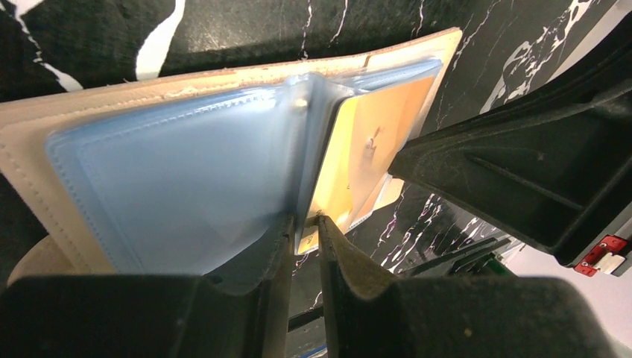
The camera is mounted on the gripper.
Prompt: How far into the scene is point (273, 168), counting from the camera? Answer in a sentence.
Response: From the lens, point (273, 168) is about 12.4 cm away.

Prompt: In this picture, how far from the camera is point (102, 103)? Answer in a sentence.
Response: In this image, the depth of point (102, 103) is roughly 7.7 cm.

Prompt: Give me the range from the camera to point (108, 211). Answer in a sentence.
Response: From the lens, point (108, 211) is about 9.3 cm away.

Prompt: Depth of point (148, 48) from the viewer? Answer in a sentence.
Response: From the viewpoint of this photo, point (148, 48) is 7.9 cm away.

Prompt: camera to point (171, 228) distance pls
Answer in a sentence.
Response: Point (171, 228) sits 11.3 cm from the camera.

